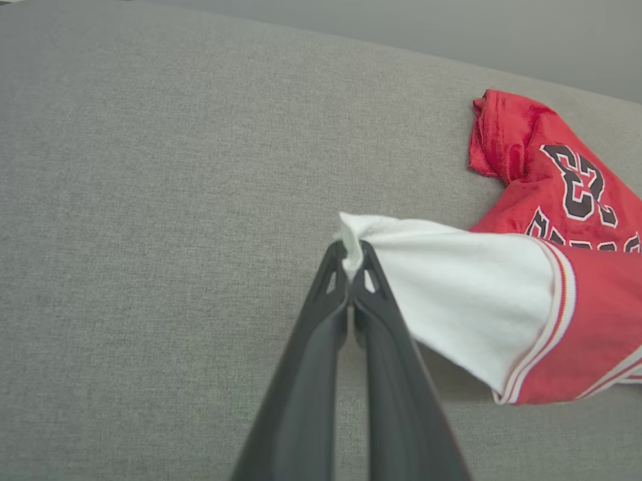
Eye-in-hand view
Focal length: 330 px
closer: pixel (405,347) or pixel (620,46):
pixel (405,347)
deeper of pixel (628,202) and pixel (21,238):
pixel (628,202)
3D distance between pixel (11,190) and pixel (334,102) (inches):
10.3
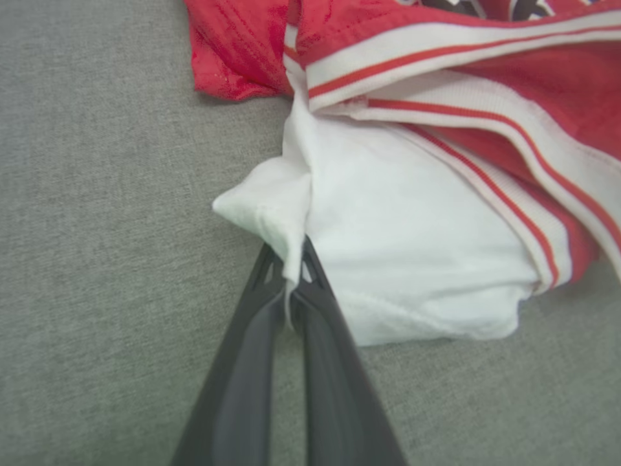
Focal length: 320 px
closer: pixel (21,151) or pixel (56,32):
pixel (21,151)
deeper of pixel (44,425) and pixel (480,180):
pixel (480,180)
3D distance between pixel (10,400) and pixel (44,425) (inches):
0.6
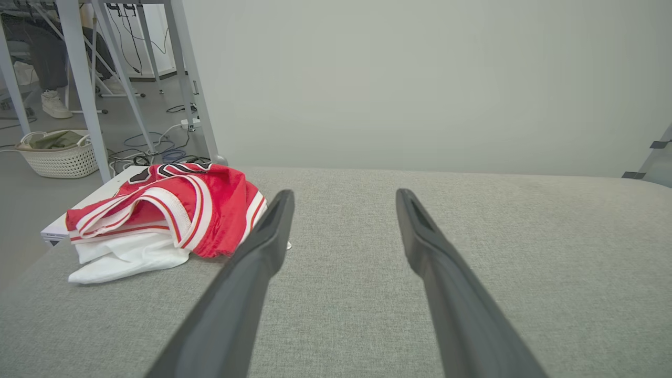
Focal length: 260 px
closer: pixel (191,128) or pixel (539,95):
pixel (539,95)
deeper of pixel (606,124) and pixel (327,333):
pixel (606,124)
3D distance between pixel (539,95) and pixel (606,124) (inches):
7.8
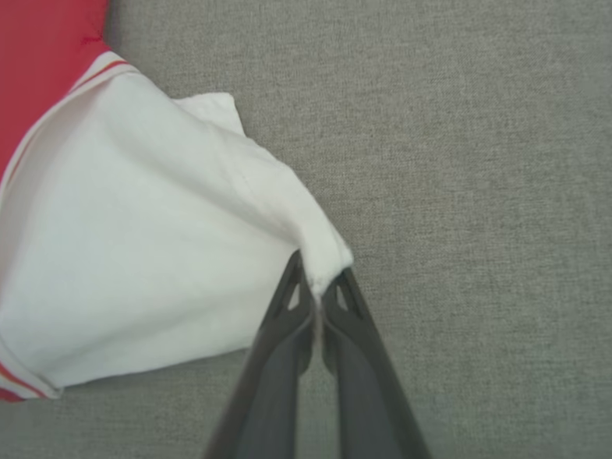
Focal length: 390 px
closer: pixel (443,450) or pixel (438,84):
pixel (443,450)
deeper of pixel (306,160) and pixel (238,213):
pixel (306,160)
3D distance between pixel (181,102) and pixel (438,84) (inches):
4.5
